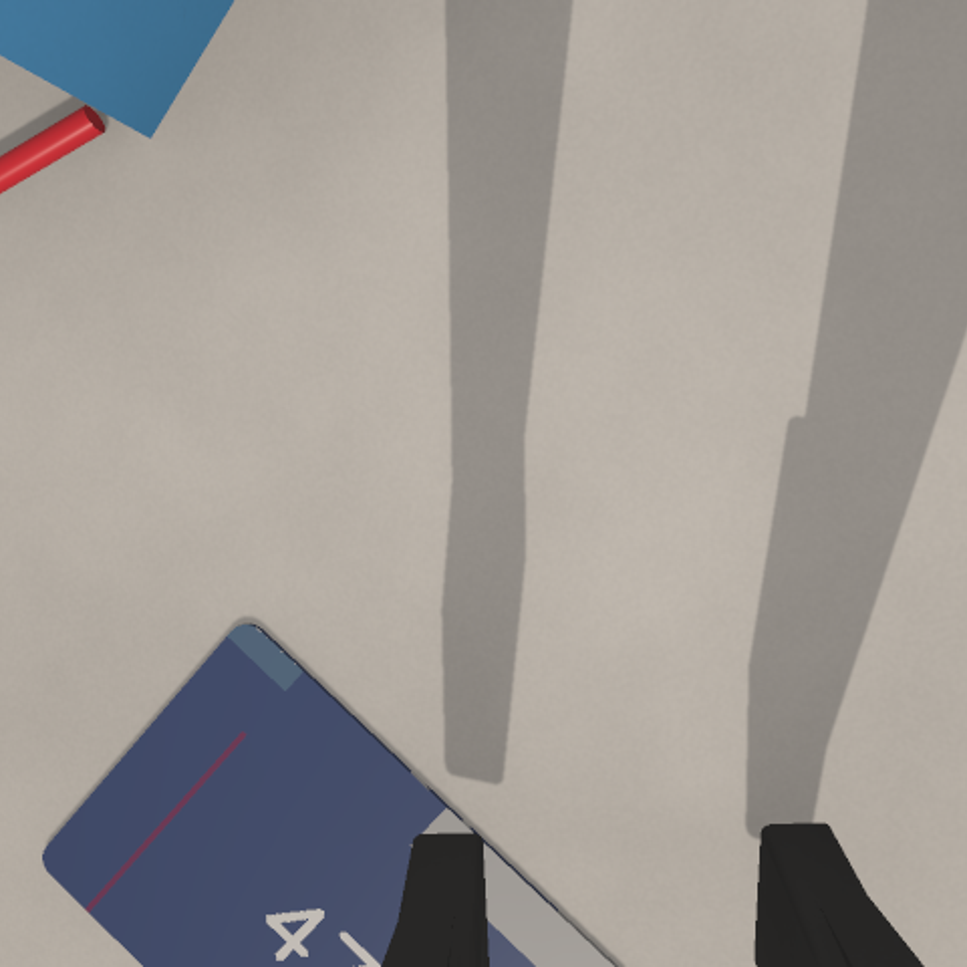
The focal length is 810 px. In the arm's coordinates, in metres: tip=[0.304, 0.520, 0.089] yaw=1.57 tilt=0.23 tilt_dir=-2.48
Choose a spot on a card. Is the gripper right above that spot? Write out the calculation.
Card: at (274, 833)
Spot straight below the gripper: (623, 841)
Error right in the image ≈ -0.051 m
Error up in the image ≈ -0.001 m
Image right, in the arm's axes = (cos(yaw), sin(yaw)) = (cos(1.57), sin(1.57)) = (0.001, 1.000)
Image up, in the arm's axes = (-sin(yaw), cos(yaw)) = (-1.000, 0.001)
Move = error right × image right + error up × image up = -0.051 × (0.001, 1.000) + (-0.001) × (-1.000, 0.001) = (0.001, -0.051) m
New position = tip + move = (0.304, 0.520) + (0.001, -0.051) = (0.305, 0.469) m
Distance to move = √(0.001² + (-0.051)²) = 0.051 m
Lined up (within 0.02 m)? 0.051 ≥ 0.02, so no
